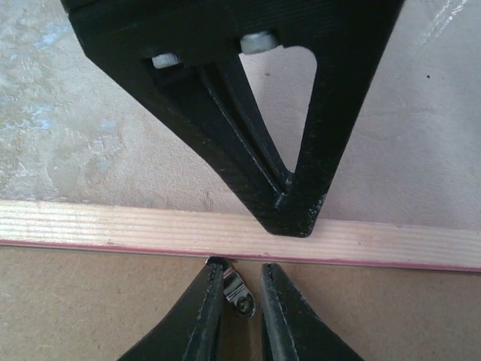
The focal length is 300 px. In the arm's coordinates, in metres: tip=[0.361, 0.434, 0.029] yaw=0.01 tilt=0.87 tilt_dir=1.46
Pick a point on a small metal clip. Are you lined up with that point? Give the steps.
Small metal clip: pixel (239, 292)
Spot straight below the gripper: (240, 282)
Offset right in the picture ≈ 0.000 m
Offset up in the picture ≈ -0.003 m
Picture right, in the arm's axes = (cos(yaw), sin(yaw)) = (cos(0.01), sin(0.01)) = (1.000, 0.010)
Picture up, in the arm's axes = (-sin(yaw), cos(yaw)) = (-0.010, 1.000)
Move = offset right × picture right + offset up × picture up = 0.000 × (1.000, 0.010) + (-0.003) × (-0.010, 1.000) = (0.000, -0.003) m
Target = tip + move = (0.361, 0.434) + (0.000, -0.003) = (0.361, 0.431) m
Length of the move = √(0.000² + (-0.003)²) = 0.003 m
Lined up (within 0.02 m)? 0.003 < 0.02, so yes
